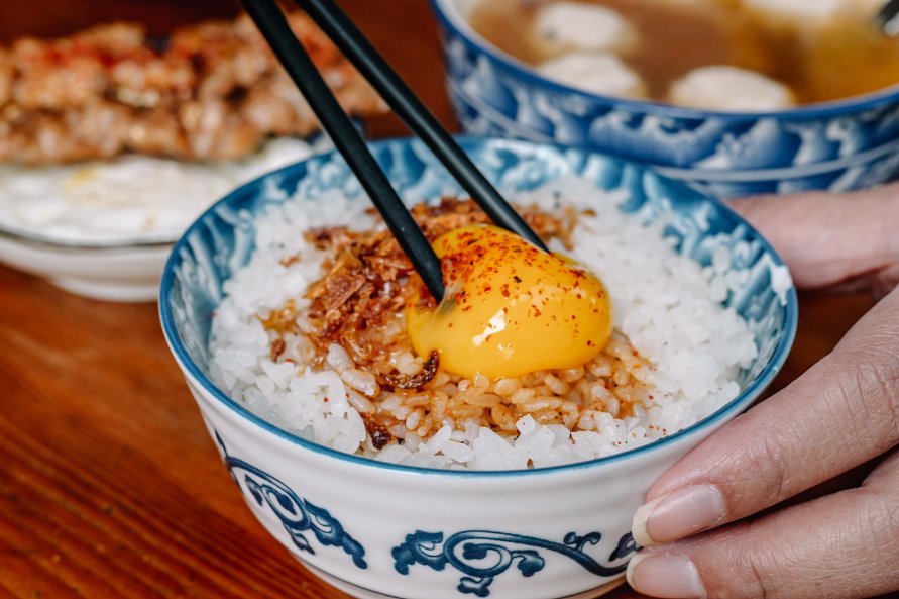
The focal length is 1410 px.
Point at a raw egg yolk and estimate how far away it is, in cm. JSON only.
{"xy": [509, 308], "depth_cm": 26.8}
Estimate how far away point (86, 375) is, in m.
0.339
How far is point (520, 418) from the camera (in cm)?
26.5
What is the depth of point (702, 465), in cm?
24.6
